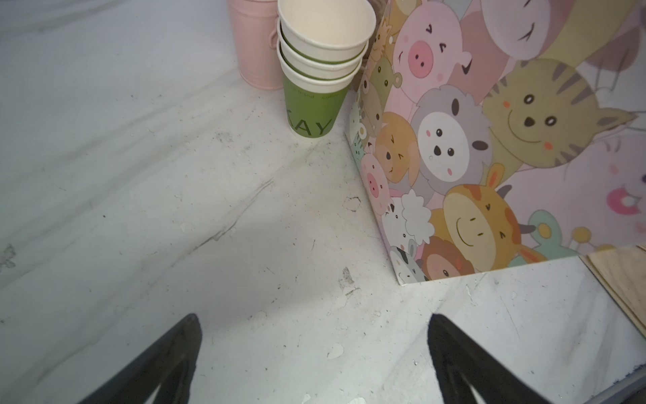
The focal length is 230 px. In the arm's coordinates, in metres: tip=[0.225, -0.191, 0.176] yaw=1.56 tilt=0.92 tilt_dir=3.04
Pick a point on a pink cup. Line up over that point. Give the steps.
Pink cup: at (252, 14)
Where the gripper would land: (296, 322)
Error right in the image ≈ -0.064 m
Error up in the image ≈ 0.291 m
Image right, in the arm's axes = (cos(yaw), sin(yaw)) = (cos(1.56), sin(1.56)) = (0.011, 1.000)
Image up, in the arm's axes = (-sin(yaw), cos(yaw)) = (-1.000, 0.011)
Move = error right × image right + error up × image up = -0.064 × (0.011, 1.000) + 0.291 × (-1.000, 0.011) = (-0.292, -0.061) m
Target = tip + move = (0.225, -0.191) + (-0.292, -0.061) = (-0.067, -0.252) m
Distance to move = √((-0.292)² + (-0.061)²) = 0.298 m
Lined up before the move (within 0.02 m)? 0.298 ≥ 0.02, so no
